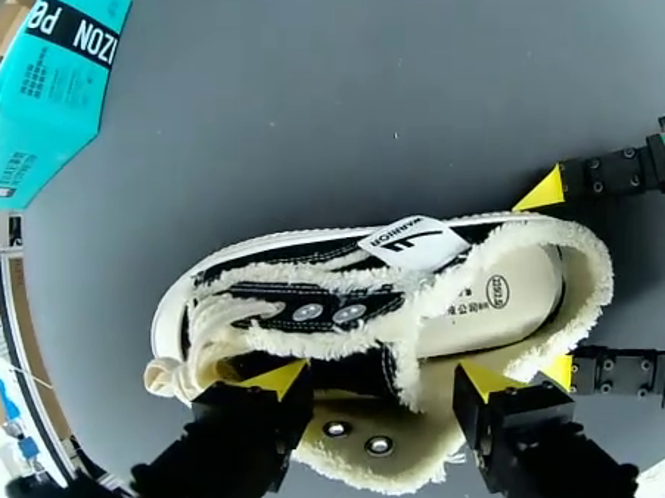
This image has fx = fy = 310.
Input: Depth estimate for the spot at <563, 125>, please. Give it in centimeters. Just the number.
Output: 14
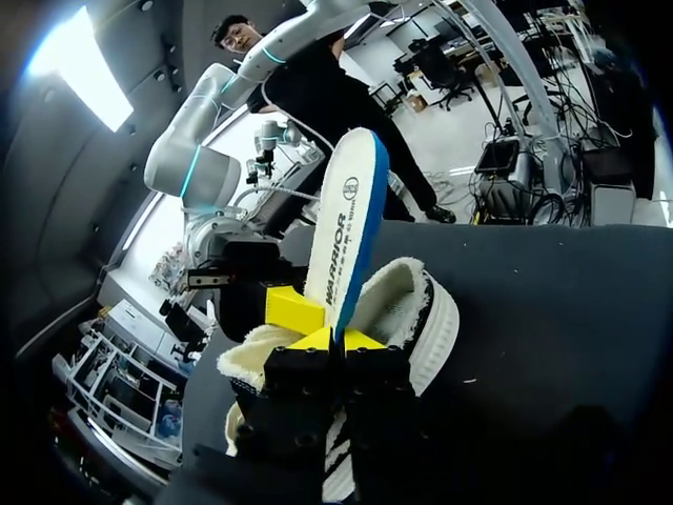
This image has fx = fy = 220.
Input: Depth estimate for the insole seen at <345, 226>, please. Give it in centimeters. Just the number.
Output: 11
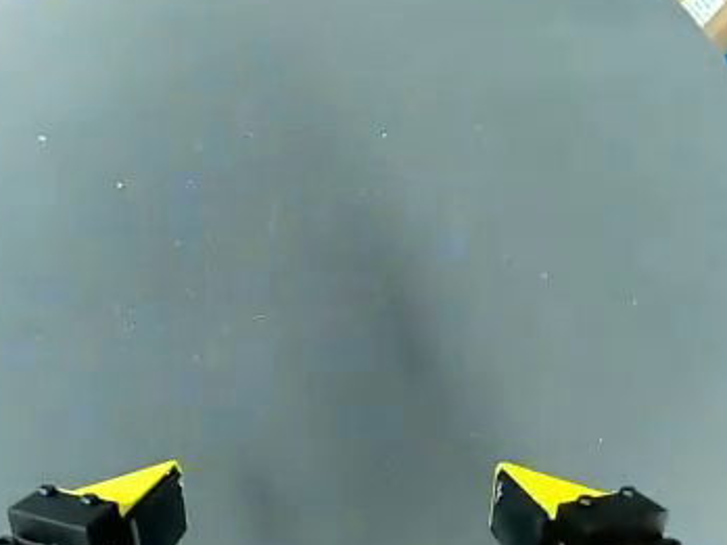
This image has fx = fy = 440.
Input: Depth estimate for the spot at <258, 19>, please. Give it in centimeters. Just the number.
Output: 24
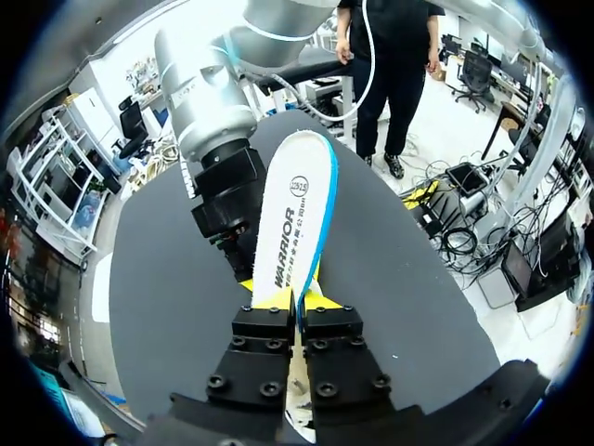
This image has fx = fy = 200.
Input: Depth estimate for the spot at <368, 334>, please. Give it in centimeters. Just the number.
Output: 20
